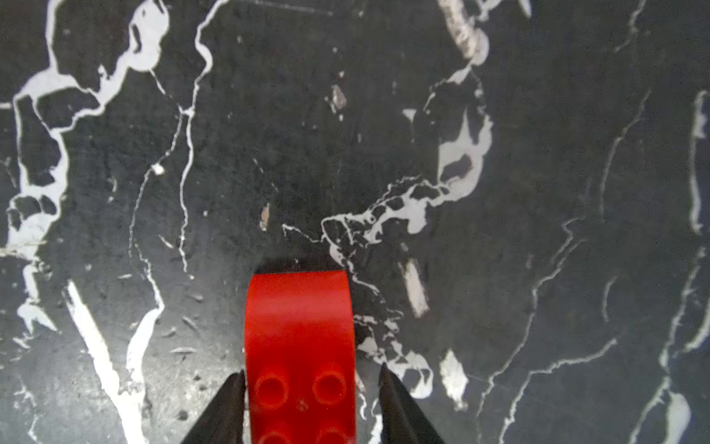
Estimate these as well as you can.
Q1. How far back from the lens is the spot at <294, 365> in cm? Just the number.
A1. 8.4

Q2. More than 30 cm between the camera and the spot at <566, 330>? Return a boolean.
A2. False

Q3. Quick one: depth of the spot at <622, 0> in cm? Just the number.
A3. 10.7

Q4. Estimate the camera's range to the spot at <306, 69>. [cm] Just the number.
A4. 9.4

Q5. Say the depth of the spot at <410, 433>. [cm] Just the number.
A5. 7.0

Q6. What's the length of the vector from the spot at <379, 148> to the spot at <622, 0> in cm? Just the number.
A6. 8.7

